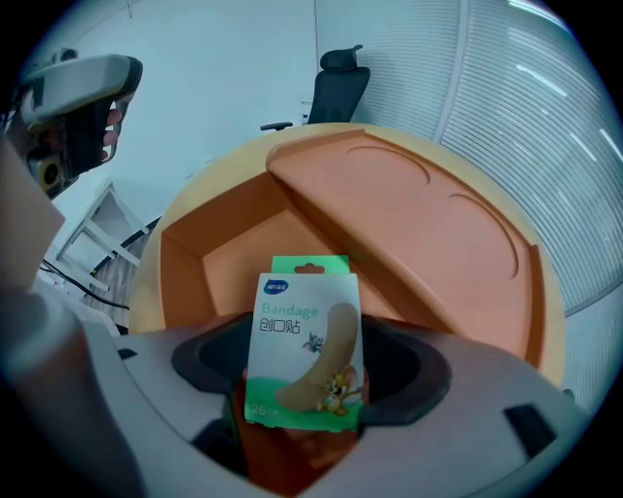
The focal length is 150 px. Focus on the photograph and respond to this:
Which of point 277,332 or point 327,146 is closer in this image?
point 277,332

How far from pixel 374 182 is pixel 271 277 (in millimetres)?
107

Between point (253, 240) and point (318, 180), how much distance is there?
96 millimetres

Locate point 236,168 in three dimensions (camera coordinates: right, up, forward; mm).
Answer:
(-157, 161, 268)

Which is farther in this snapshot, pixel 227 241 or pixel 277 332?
pixel 227 241

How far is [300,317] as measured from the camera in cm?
8.1

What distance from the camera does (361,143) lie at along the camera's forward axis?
0.146 m

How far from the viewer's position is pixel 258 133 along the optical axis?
1.250m

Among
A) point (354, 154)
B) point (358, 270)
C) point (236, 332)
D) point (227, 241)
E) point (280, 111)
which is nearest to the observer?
point (236, 332)

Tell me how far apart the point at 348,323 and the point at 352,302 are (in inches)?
0.53

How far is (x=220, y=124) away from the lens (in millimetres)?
1001

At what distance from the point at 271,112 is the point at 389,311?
1776 mm

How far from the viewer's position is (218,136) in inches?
42.26

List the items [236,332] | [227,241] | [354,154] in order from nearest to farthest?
[236,332], [354,154], [227,241]

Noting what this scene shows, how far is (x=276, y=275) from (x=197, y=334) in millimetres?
59

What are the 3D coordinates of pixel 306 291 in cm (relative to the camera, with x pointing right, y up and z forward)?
(-0.3, -2.9, 9.2)

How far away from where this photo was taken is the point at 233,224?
147 mm

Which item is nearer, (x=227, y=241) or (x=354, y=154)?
(x=354, y=154)

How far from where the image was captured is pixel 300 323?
0.260 ft

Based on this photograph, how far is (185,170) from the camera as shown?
111.8 centimetres

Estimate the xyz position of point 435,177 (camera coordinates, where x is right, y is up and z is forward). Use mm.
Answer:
(121, 66, 110)

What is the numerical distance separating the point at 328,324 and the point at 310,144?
161mm

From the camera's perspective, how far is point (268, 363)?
6.7 cm
